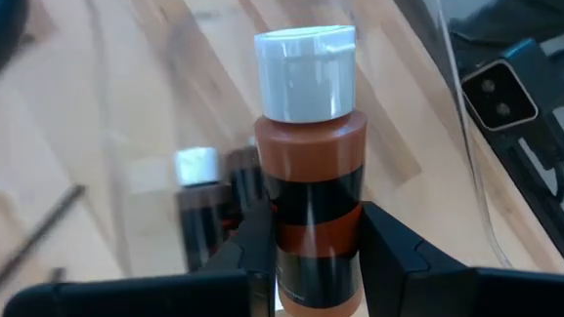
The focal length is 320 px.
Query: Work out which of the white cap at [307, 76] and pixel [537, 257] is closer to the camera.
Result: the white cap at [307, 76]
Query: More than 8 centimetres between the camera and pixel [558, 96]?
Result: yes
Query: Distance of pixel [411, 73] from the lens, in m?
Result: 0.240 metres
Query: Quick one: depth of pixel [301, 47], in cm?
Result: 7.8 centimetres
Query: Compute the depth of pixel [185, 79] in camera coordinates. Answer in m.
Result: 0.235 metres
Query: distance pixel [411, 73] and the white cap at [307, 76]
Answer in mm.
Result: 190 millimetres
